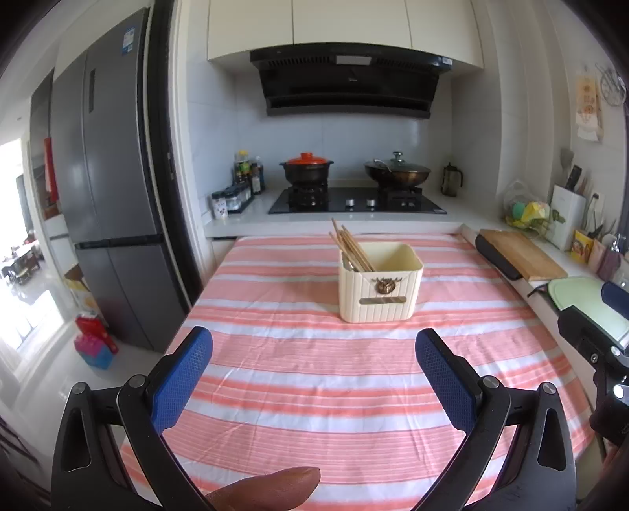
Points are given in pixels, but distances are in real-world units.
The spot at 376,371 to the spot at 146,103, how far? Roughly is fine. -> 1.04 metres.
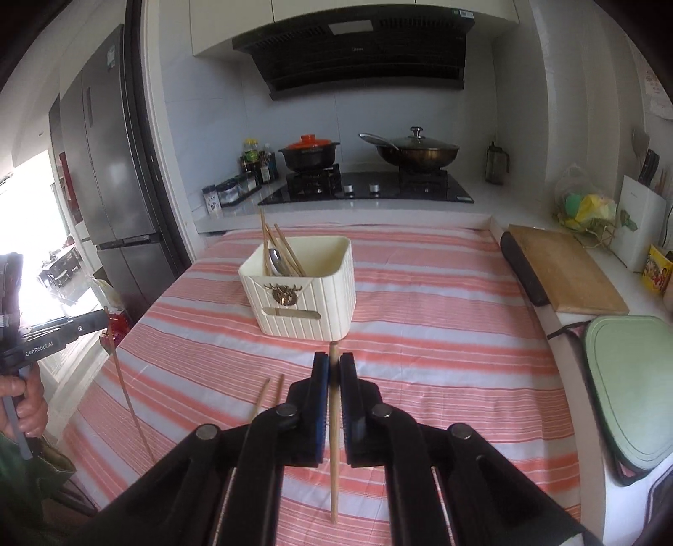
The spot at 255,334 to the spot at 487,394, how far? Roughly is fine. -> 0.39 metres.
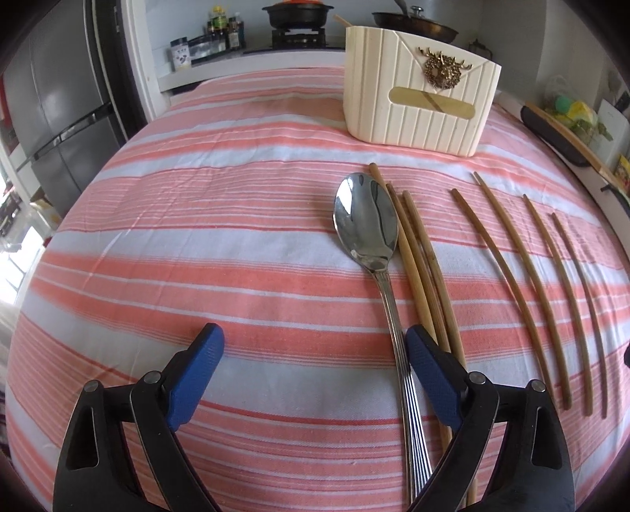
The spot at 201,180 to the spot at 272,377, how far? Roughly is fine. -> 0.17 metres.
